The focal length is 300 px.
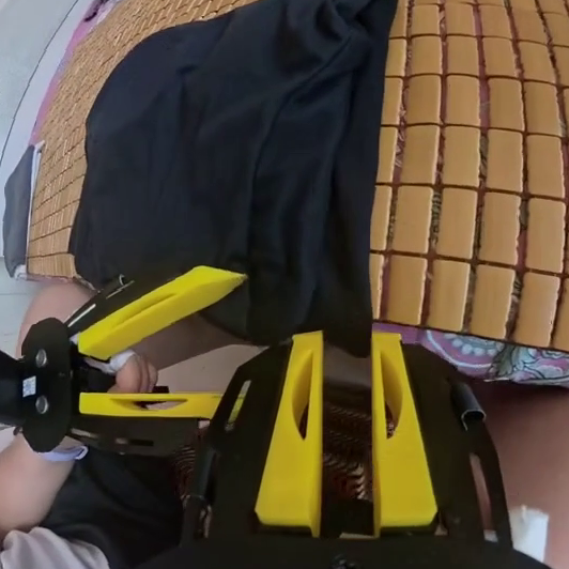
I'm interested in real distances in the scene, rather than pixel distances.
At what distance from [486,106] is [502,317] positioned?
0.14 m

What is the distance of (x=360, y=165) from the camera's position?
182mm

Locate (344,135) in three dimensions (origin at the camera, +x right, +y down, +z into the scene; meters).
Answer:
(0.036, -0.102, 0.188)

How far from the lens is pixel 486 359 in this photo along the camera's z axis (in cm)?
16.6

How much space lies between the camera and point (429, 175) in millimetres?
164

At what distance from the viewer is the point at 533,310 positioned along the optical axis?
0.419 feet

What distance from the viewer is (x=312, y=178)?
0.19 meters

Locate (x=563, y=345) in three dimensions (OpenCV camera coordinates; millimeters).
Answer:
(156, 29, 117)

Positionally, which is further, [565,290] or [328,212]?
[328,212]

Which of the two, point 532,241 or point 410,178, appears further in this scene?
point 410,178

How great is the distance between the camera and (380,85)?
7.07 inches

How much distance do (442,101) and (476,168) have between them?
55mm

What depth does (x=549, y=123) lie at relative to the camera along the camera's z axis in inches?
4.83

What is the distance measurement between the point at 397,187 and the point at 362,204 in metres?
0.03

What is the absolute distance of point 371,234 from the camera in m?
0.18

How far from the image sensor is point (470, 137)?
151 mm

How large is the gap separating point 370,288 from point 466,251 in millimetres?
62

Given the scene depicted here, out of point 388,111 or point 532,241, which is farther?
point 388,111

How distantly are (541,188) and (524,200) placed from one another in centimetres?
1.4

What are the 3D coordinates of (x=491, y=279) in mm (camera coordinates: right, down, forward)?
(115, -6, 142)

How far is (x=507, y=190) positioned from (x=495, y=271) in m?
0.05
